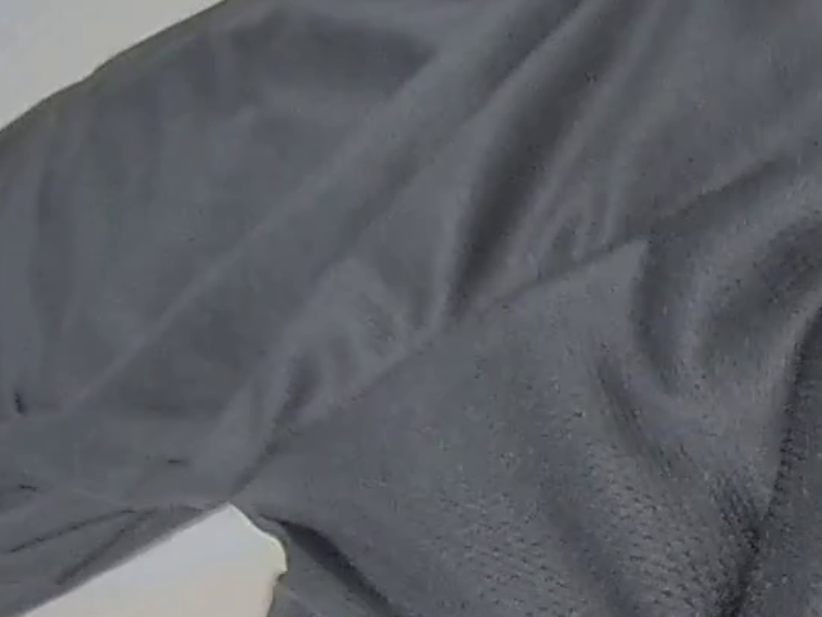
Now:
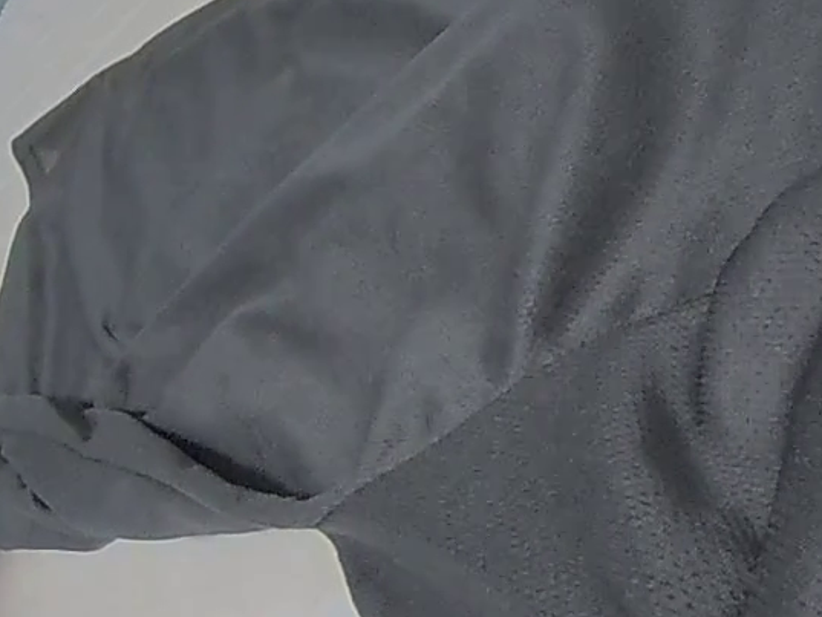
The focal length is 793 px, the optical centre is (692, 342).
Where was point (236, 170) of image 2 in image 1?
[182, 223]
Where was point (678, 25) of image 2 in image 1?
[780, 78]
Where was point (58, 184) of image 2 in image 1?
out of view
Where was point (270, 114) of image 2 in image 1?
[228, 156]
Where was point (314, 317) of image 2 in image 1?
[264, 431]
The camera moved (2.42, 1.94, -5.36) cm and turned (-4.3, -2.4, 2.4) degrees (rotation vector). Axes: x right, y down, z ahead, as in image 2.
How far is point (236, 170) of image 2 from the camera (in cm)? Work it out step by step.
In image 1: (182, 223)
Lens distortion: too large to triangulate
Estimated depth ≈ 29.0 cm
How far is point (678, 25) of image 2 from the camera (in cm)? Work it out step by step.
In image 1: (780, 78)
Lens distortion: too large to triangulate
Estimated depth ≈ 19.6 cm
